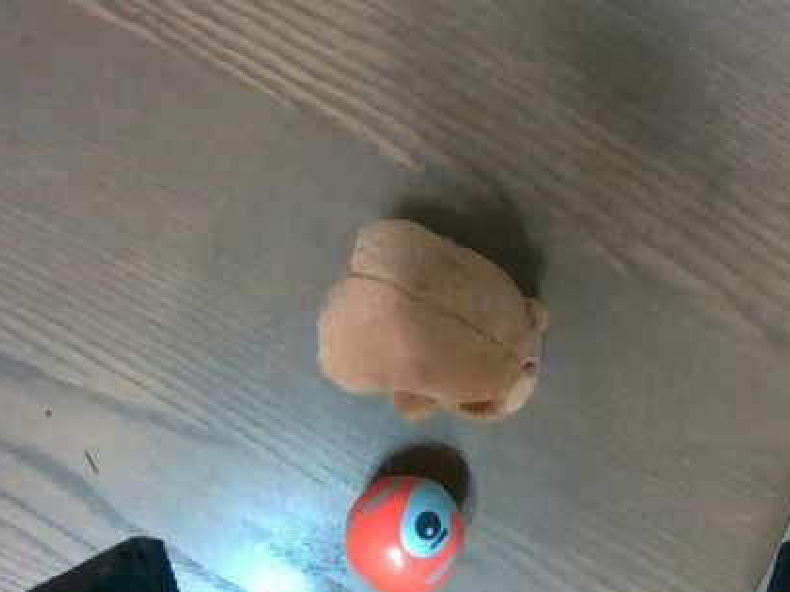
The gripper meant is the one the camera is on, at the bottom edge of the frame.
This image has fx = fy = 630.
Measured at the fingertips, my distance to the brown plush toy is 173 millimeters.
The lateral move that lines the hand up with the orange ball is 24 millimeters left.
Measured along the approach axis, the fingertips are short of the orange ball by 156 millimeters.
